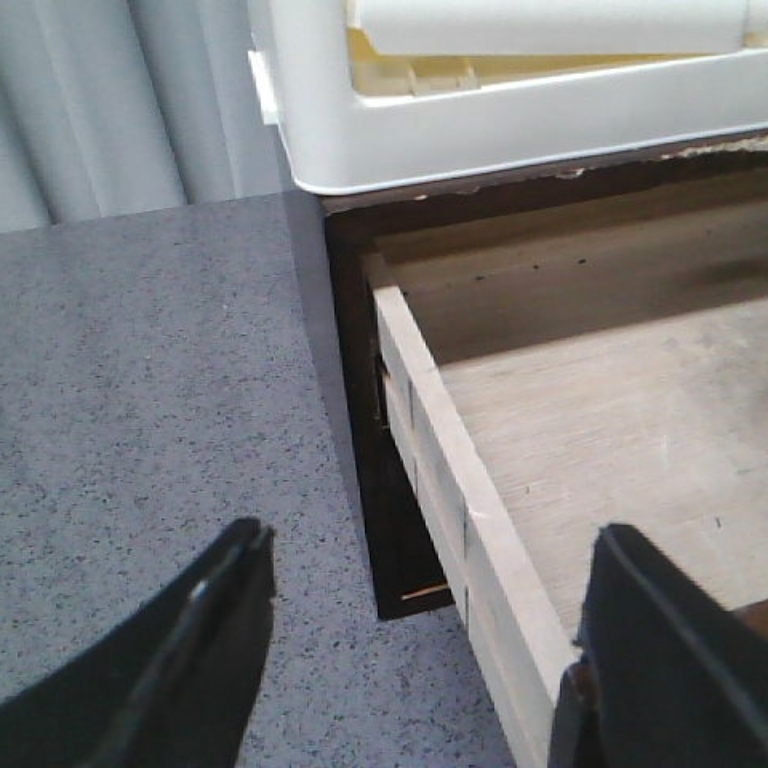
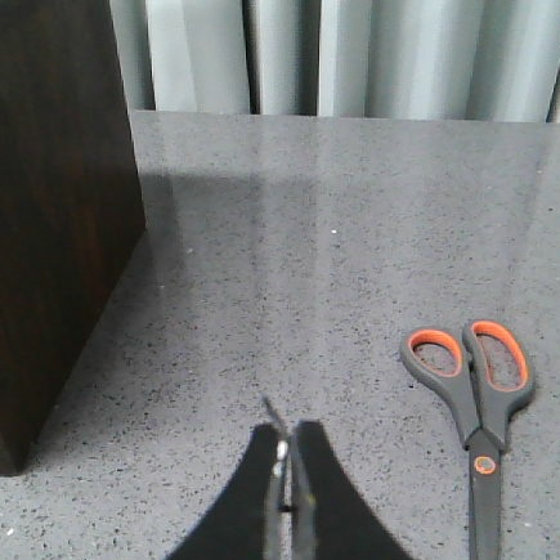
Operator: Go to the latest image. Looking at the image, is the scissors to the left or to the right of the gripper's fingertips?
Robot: right
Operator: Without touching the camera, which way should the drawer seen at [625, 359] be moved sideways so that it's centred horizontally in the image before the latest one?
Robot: left
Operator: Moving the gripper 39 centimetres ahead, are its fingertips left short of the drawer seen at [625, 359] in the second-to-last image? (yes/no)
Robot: no
